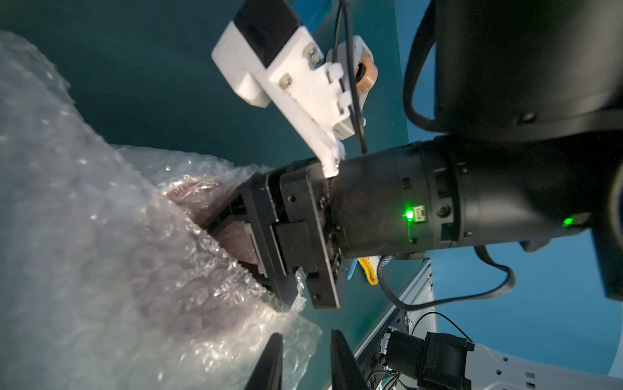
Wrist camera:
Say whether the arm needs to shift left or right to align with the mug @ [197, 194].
left
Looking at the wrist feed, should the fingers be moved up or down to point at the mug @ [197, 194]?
up
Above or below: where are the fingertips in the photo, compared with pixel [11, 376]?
above
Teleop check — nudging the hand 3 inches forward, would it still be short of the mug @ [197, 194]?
no
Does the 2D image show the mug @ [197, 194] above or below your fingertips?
above
